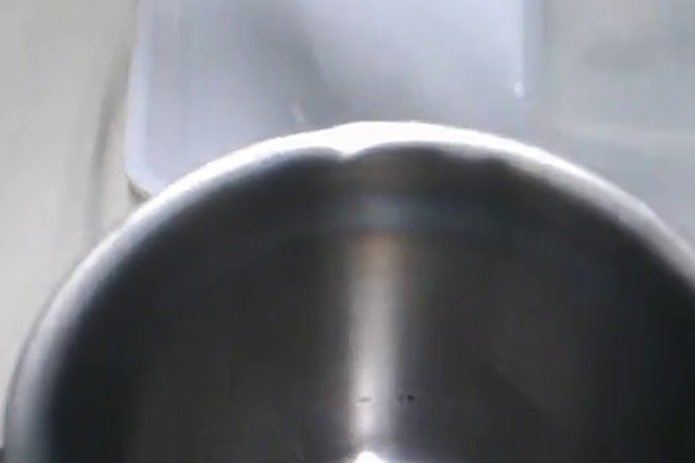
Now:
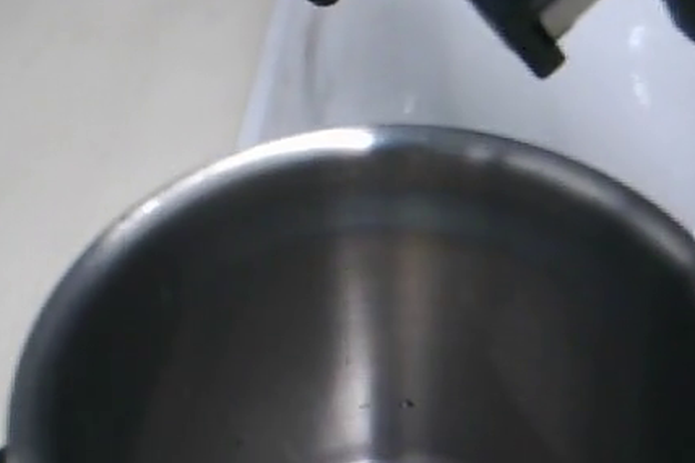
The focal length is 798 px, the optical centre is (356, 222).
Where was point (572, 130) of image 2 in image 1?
[418, 74]
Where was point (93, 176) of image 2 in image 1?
[0, 202]
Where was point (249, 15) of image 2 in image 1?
[116, 38]
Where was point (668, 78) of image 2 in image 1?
[492, 15]
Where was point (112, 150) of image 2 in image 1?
[14, 177]
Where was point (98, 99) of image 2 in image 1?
out of view
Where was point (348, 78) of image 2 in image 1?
[216, 72]
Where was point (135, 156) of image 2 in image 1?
[36, 177]
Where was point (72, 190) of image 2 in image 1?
out of view
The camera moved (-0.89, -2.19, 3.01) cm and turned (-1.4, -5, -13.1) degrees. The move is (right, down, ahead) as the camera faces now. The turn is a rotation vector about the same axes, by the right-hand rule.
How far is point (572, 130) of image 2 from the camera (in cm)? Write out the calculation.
In image 1: (418, 74)
Lens distortion: small
Without the rotation = (418, 74) rotated by (1.4, 5, 13.1) degrees = (523, 78)
Shift in y = 78 − 130 = -52 px
Pixels from centre = 78 − 222 = -144 px
Depth = (focal length × move down − pixels from centre × move ahead) ÷ shift = (798 × (-2.19) − (-144) × 3.01) ÷ (-52) = (-1747.62 − (-433.44)) ÷ (-52) = -1314.18 ÷ (-52) = 25.3 cm
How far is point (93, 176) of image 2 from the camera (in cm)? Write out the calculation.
In image 1: (0, 202)
Lens distortion: small
Without the rotation = (0, 202) rotated by (1.4, 5, 13.1) degrees = (95, 114)
Shift in y = 114 − 176 = -62 px
Pixels from centre = 114 − 222 = -108 px
Depth = (focal length × move down − pixels from centre × move ahead) ÷ shift = (798 × (-2.19) − (-108) × 3.01) ÷ (-62) = (-1747.62 − (-325.08)) ÷ (-62) = -1422.54 ÷ (-62) = 22.9 cm
